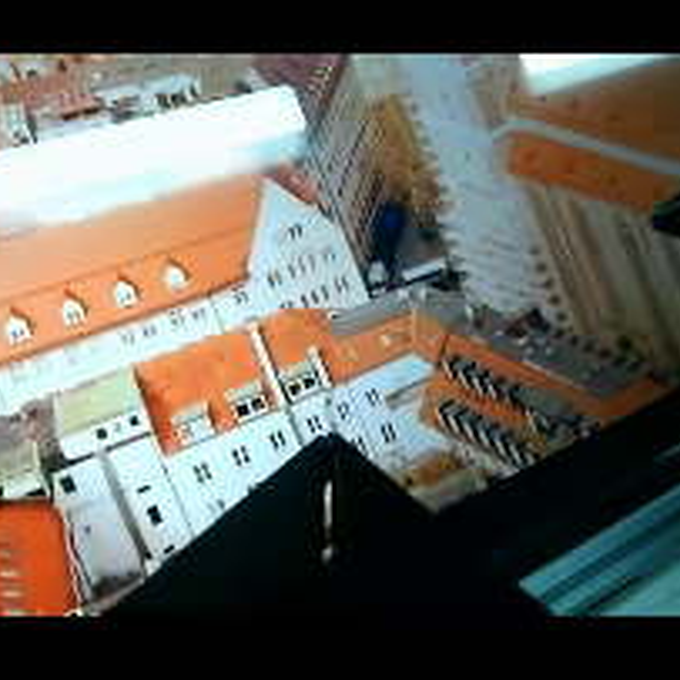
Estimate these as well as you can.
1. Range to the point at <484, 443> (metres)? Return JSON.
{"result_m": 0.504}
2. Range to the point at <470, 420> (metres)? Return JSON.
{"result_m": 0.503}
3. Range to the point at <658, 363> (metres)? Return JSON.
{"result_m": 0.566}
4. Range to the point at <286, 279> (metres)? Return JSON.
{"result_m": 0.478}
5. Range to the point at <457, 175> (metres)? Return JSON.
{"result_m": 0.531}
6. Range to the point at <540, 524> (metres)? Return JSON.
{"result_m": 0.516}
